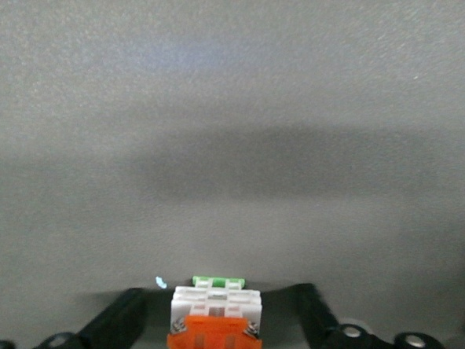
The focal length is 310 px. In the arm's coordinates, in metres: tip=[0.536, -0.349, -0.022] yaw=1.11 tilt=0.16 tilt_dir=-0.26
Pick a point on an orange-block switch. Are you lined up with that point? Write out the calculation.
Orange-block switch: pixel (208, 338)
Going straight down, the gripper lands at: (222, 307)
Error right in the image ≈ -0.004 m
Error up in the image ≈ 0.016 m (measured parallel to the ground, though from here the point appears below the landing spot)
Image right, in the arm's axes = (cos(yaw), sin(yaw)) = (cos(1.11), sin(1.11)) = (0.445, 0.896)
Image up, in the arm's axes = (-sin(yaw), cos(yaw)) = (-0.896, 0.445)
Move = error right × image right + error up × image up = -0.004 × (0.445, 0.896) + 0.016 × (-0.896, 0.445) = (-0.016, 0.004) m
Goal = tip + move = (0.536, -0.349) + (-0.016, 0.004) = (0.520, -0.345) m
Distance to move = √((-0.016)² + 0.004²) = 0.016 m
Lined up (within 0.02 m)? 0.016 < 0.02, so yes
